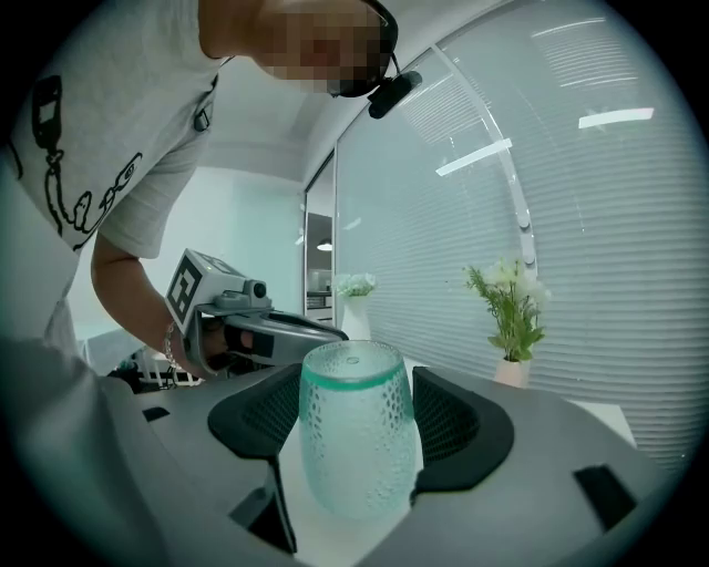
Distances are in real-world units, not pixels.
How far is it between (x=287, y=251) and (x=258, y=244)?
0.36m

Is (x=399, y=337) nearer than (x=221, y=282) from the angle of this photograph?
No

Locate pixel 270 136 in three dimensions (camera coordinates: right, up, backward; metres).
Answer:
(-1.277, 2.243, -1.896)

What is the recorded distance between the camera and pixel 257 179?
1805mm

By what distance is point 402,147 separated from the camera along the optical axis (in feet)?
2.13

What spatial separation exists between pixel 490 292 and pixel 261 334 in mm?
389

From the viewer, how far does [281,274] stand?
1952mm

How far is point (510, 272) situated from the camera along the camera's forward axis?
0.776ft

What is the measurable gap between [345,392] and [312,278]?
209.0 cm

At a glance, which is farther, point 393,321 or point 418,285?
point 393,321

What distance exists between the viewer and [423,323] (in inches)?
24.98

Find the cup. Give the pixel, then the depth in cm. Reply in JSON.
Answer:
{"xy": [352, 426], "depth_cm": 6.0}

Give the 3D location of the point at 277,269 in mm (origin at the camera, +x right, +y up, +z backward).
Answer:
(-942, 179, -1927)

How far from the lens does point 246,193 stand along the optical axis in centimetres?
173.8

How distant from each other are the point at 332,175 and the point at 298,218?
1.04 meters

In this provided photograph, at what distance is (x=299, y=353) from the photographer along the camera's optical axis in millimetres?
120

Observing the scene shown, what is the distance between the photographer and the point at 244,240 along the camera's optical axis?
5.680 feet

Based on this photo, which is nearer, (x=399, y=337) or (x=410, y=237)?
(x=410, y=237)
